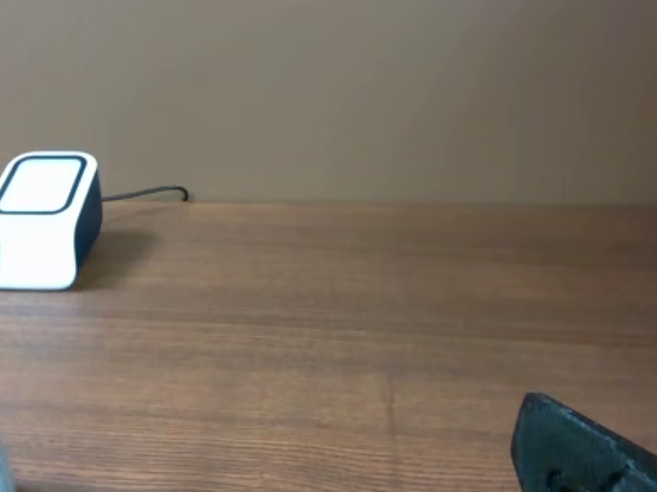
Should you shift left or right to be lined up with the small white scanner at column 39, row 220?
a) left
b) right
a) left
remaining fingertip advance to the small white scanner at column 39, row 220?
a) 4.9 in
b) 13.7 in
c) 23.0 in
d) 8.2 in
b) 13.7 in
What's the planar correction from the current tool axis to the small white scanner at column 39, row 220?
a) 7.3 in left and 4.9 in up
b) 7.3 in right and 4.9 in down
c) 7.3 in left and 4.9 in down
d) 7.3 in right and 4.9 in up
c) 7.3 in left and 4.9 in down
